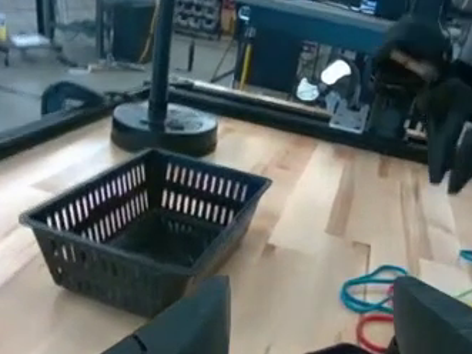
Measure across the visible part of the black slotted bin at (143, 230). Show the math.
Physical span ≈ 16.7 cm
Edges: (56, 282), (252, 175)
Span in the image = √((252 - 56)² + (282 - 175)²) = 223 px
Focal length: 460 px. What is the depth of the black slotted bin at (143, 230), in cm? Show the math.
Depth = focal length × physical span / span in the image = 460 × 16.7 / 223 = 34.4 cm
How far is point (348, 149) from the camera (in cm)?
65.7
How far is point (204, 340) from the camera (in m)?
0.078
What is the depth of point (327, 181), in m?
0.535
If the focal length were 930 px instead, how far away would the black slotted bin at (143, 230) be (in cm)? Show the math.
Depth = focal length × physical span / span in the image = 930 × 16.7 / 223 = 69.6 cm
